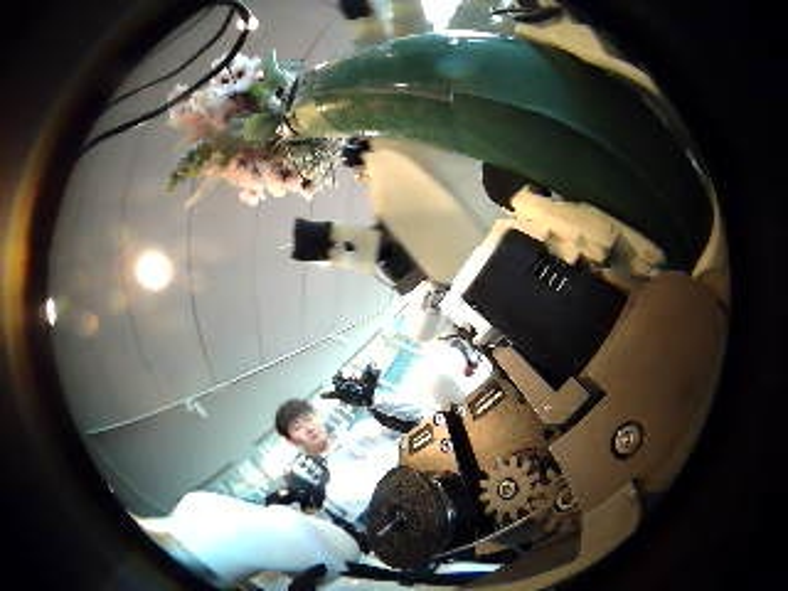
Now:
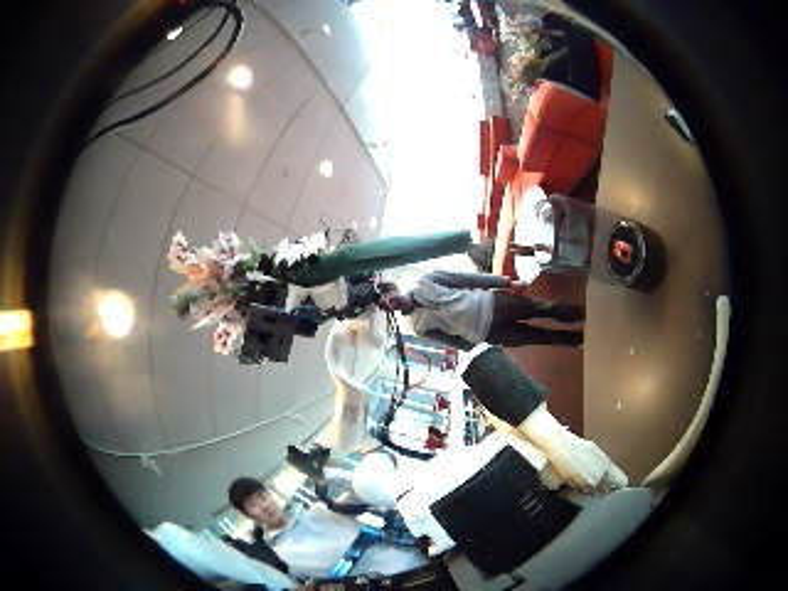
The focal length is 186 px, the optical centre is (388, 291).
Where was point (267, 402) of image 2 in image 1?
[312, 324]
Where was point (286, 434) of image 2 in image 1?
[329, 357]
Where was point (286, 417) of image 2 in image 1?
[330, 338]
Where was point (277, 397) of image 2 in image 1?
[321, 319]
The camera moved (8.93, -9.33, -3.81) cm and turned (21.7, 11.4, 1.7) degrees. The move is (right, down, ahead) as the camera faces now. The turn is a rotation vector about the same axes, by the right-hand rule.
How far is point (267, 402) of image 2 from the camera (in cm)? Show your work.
Same point in image 1: (312, 324)
Lens distortion: too large to triangulate
Estimated depth ≈ 170.2 cm
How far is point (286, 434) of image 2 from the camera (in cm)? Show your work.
Same point in image 1: (329, 357)
Lens distortion: too large to triangulate
Estimated depth ≈ 188.4 cm
